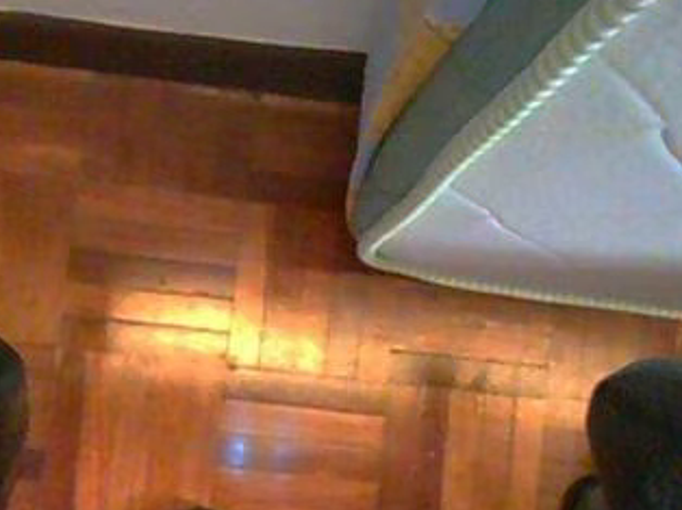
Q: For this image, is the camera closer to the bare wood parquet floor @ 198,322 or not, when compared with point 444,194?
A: No
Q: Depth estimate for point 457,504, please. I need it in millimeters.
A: Its depth is about 680 millimeters.
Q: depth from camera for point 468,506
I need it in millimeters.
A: About 682 millimeters.
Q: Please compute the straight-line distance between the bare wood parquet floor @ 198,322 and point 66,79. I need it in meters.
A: Just about 0.211 meters.
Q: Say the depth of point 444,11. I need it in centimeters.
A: Looks like 38.5 centimeters.
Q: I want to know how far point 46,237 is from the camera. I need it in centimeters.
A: Estimated at 65.0 centimeters.
